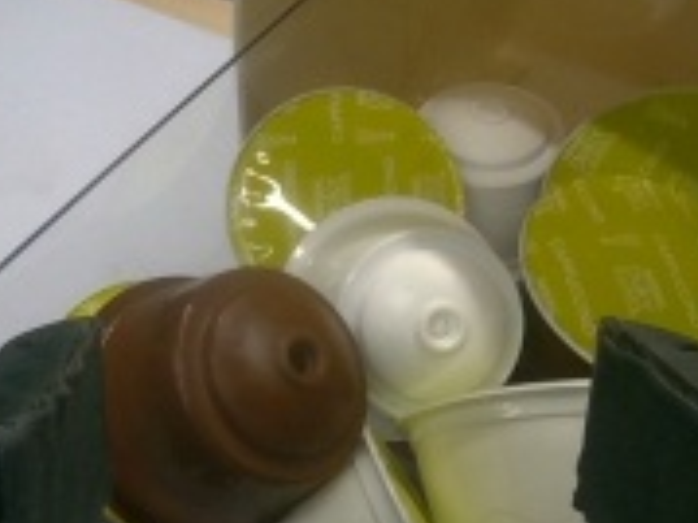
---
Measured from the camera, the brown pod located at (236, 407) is 12.6 cm away.
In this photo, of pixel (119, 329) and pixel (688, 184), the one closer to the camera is pixel (119, 329).
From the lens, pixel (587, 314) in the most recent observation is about 15.9 cm away.
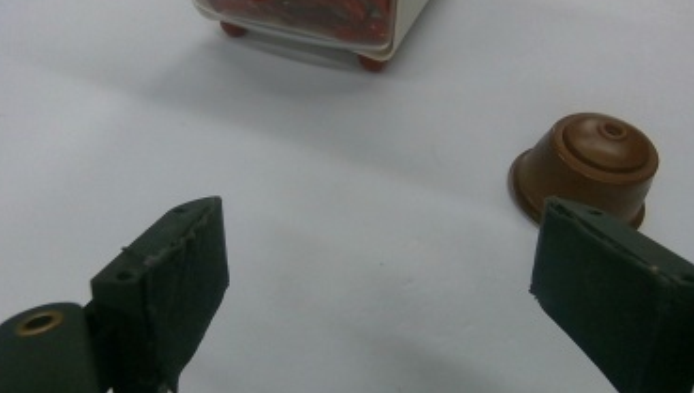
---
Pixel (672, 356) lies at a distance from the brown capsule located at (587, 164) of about 9.5 cm.
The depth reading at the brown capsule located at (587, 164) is 14.5 cm.
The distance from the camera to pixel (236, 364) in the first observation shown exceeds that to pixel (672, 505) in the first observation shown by 4.5 cm.
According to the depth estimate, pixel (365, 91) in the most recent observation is 21.8 cm from the camera.
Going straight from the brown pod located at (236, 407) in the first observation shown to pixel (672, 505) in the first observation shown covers 6.5 cm.
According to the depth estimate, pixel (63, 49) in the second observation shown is 24.5 cm from the camera.
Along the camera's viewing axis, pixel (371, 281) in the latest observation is 15.3 cm out.
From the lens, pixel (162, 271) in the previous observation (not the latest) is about 17.4 cm away.
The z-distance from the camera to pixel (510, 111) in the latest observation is 20.8 cm.
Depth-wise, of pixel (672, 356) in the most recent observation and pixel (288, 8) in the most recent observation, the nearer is pixel (672, 356) in the most recent observation.
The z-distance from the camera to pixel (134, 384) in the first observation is 13.3 cm.
